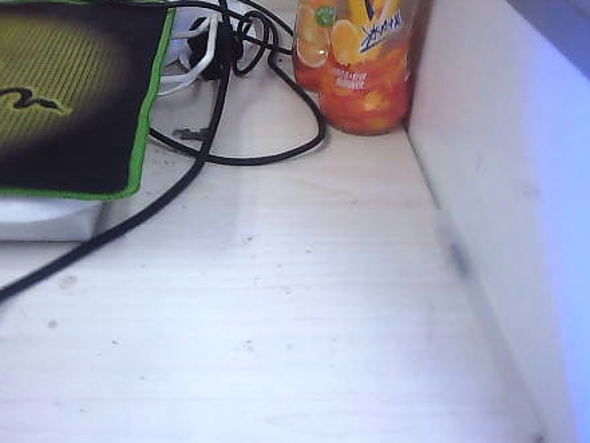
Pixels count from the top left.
Which is more close to camera, the spot at pixel (x=202, y=134) or the spot at pixel (x=27, y=328)? spot at pixel (x=27, y=328)
How far is the spot at pixel (x=10, y=210) from where the picture was taken in cm? Just the number. 26.7
Which is the far one, the spot at pixel (x=270, y=43) or the spot at pixel (x=585, y=40)? spot at pixel (x=270, y=43)
I'm checking: the spot at pixel (x=507, y=362) further than 20cm from the camera? yes
What's the straight distance from the spot at pixel (x=585, y=40) over to the spot at pixel (x=27, y=328) in cm? Just the number. 26.8
the spot at pixel (x=295, y=44) further than 30cm from cam yes
Now find how far the spot at pixel (x=507, y=362) is from the spot at pixel (x=295, y=44). Give it in cm. Just the number. 30.5
